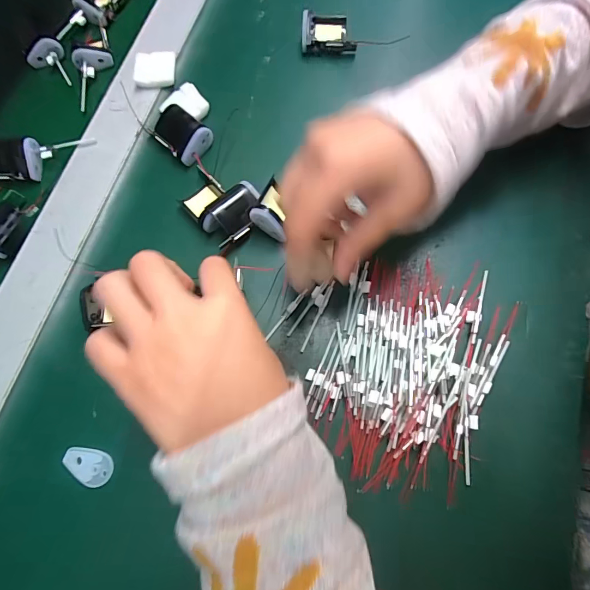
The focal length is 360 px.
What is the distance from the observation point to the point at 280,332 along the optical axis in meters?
0.273

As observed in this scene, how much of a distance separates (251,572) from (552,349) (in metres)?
0.249

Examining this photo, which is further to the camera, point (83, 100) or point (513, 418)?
point (83, 100)

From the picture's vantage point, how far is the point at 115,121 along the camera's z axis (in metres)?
0.332

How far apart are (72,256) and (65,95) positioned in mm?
172

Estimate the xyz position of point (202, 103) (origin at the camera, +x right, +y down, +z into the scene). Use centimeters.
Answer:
(-8.4, -17.2, 32.7)

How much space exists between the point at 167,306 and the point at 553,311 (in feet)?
0.892

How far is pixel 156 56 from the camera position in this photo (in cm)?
34.2

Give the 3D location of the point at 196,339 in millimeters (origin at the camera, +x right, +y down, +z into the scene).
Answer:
(-43, 20, 160)

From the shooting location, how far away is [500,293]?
0.275 meters

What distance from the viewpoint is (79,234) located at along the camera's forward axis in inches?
11.79

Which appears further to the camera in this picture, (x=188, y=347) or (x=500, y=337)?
(x=500, y=337)

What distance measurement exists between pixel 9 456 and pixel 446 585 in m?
0.305

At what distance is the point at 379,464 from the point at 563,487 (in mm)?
123

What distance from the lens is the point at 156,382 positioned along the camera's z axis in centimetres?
15.3

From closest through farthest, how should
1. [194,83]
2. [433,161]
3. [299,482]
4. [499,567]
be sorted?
1. [299,482]
2. [433,161]
3. [499,567]
4. [194,83]

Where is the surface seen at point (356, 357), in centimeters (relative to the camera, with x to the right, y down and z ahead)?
(4.4, 4.6, 26.3)

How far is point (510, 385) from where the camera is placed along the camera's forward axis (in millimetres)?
254

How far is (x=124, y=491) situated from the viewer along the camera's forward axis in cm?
24.8

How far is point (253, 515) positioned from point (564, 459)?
0.759 ft

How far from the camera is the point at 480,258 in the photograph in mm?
287

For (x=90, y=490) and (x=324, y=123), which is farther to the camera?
(x=90, y=490)

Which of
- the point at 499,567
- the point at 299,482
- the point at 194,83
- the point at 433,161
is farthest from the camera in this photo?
the point at 194,83
